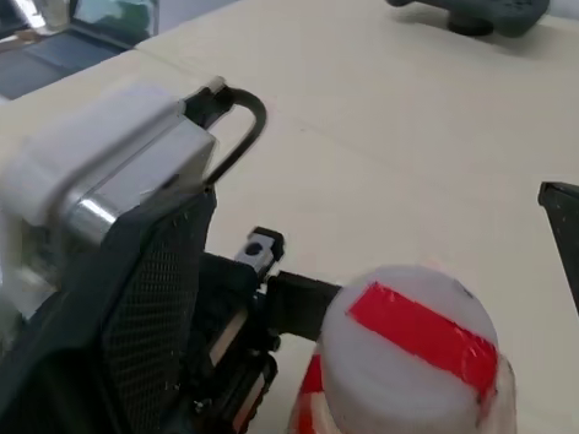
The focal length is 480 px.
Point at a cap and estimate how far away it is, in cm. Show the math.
Pixel: (416, 345)
Opposite edges: (322, 357), (497, 357)
Apparent span = 497 - 322 = 175 px
Real span ~ 3.8 cm
Distance = focal length * real span / apparent span = 480 * 3.8 / 175 = 10.4 cm
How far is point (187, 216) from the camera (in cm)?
8.8
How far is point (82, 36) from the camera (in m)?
1.027
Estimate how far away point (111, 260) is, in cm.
6.7
